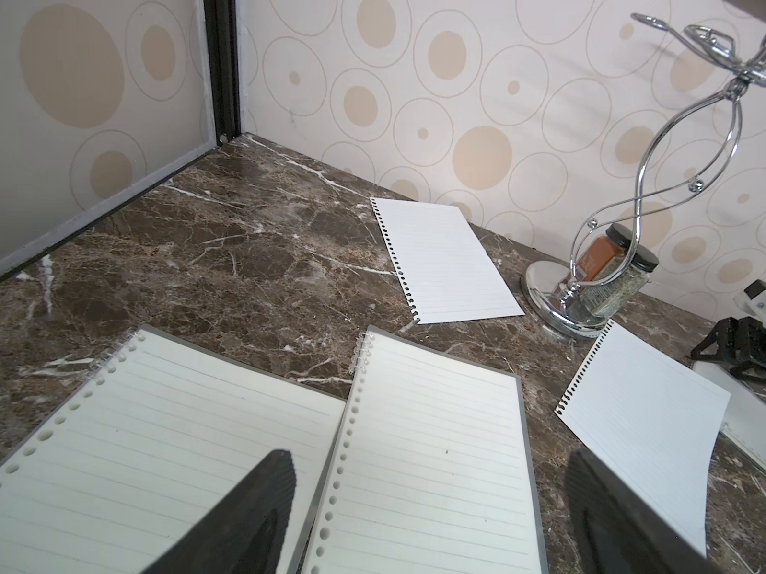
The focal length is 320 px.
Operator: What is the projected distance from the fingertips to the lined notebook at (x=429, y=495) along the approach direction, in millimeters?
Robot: approximately 100 mm
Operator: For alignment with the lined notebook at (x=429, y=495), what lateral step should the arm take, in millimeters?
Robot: right 2 mm
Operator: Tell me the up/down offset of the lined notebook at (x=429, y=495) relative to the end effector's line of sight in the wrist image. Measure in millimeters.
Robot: down 174 mm
